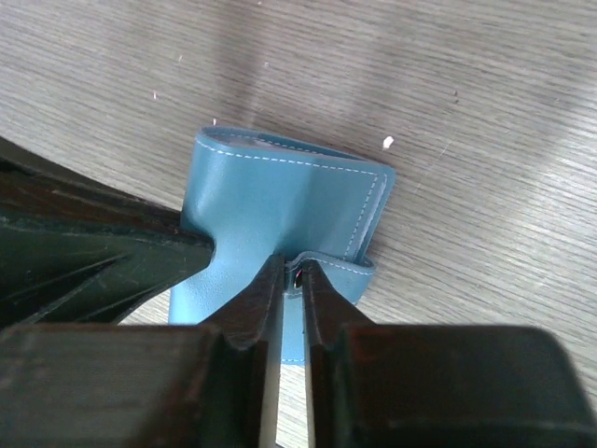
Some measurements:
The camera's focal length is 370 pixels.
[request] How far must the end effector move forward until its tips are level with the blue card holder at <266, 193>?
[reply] 0.010 m
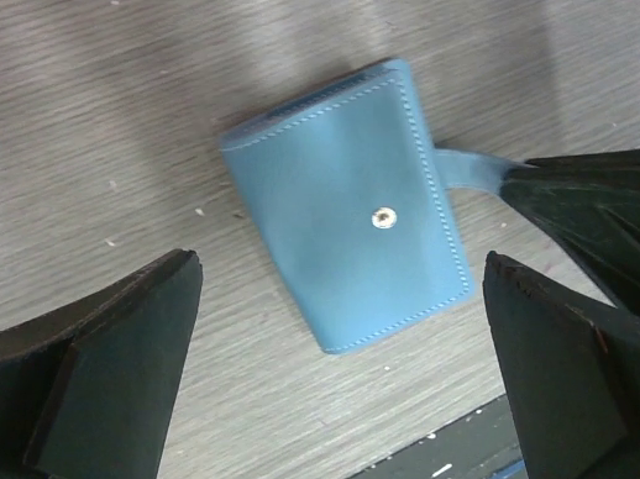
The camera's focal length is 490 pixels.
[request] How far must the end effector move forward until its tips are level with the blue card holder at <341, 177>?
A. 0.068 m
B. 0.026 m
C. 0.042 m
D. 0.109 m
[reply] C.
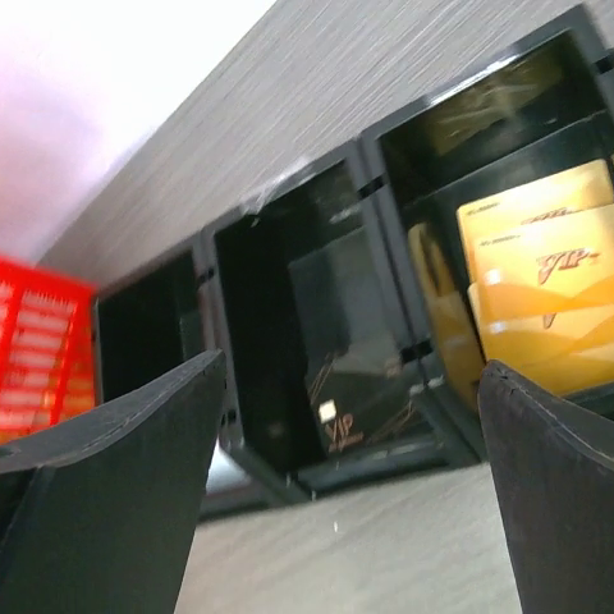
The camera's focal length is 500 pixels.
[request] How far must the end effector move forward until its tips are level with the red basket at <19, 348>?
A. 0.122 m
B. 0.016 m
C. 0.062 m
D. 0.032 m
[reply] A.
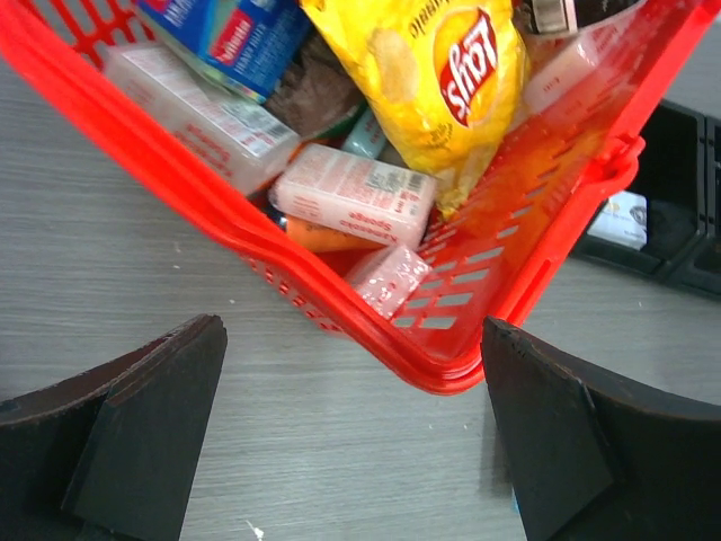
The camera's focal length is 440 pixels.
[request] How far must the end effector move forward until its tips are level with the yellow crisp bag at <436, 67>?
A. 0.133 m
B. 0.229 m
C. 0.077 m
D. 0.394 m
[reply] B.
